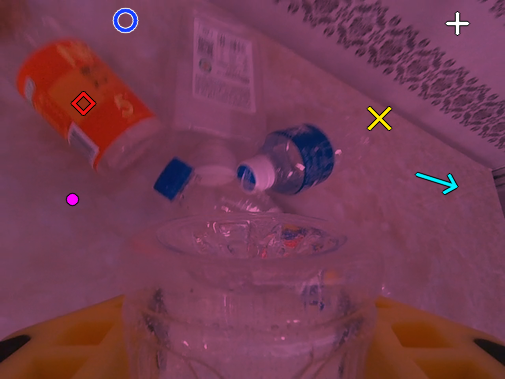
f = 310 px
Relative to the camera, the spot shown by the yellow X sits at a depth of 48.4 cm.
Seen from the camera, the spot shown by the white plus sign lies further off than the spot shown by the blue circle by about 8.6 cm.
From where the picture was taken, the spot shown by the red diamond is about 19.5 cm away.
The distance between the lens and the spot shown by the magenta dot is 22.6 cm.
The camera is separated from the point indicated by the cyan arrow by 53.6 cm.
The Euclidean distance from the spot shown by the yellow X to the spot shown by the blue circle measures 37.9 cm.
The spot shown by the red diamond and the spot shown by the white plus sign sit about 44.8 cm from each other.
